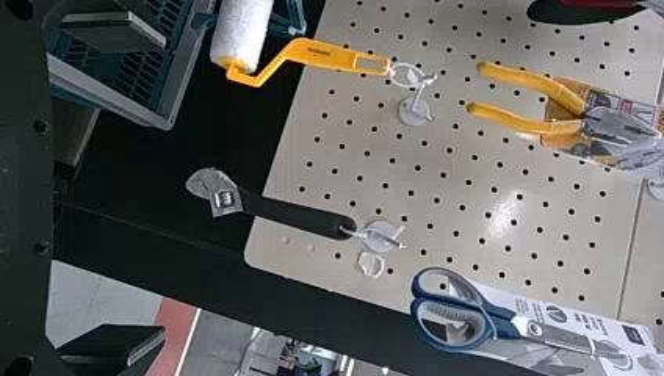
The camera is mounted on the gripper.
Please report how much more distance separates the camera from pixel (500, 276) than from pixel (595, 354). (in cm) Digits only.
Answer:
9.5
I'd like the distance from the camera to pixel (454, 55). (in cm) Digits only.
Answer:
38.9
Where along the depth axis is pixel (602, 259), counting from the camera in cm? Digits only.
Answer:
35.9
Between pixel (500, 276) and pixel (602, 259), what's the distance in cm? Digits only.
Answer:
11.1
